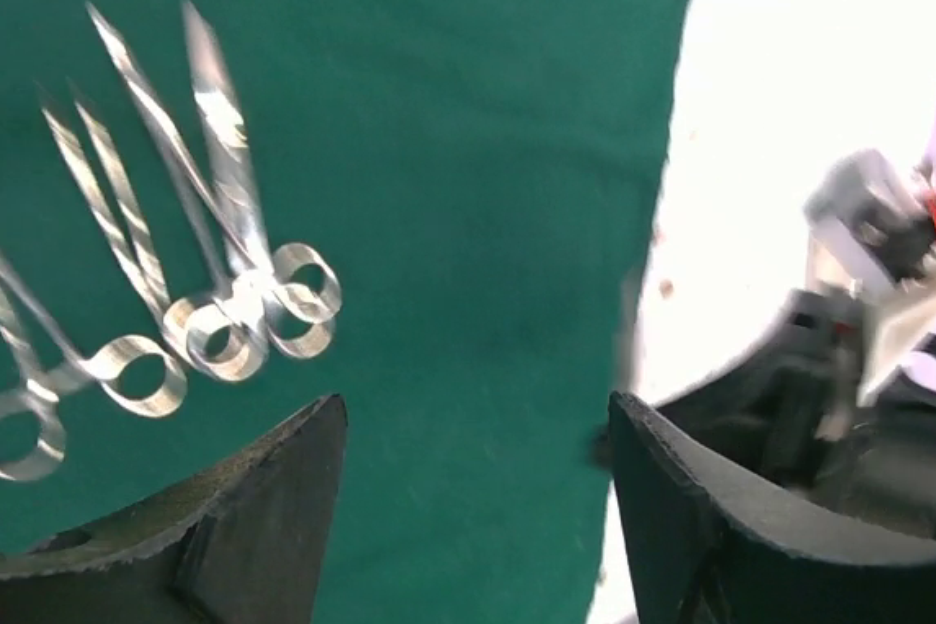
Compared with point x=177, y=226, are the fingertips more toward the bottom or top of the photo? bottom
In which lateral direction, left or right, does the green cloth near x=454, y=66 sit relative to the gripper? left
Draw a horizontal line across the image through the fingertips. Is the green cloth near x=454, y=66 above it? yes
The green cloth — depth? 11.3 inches
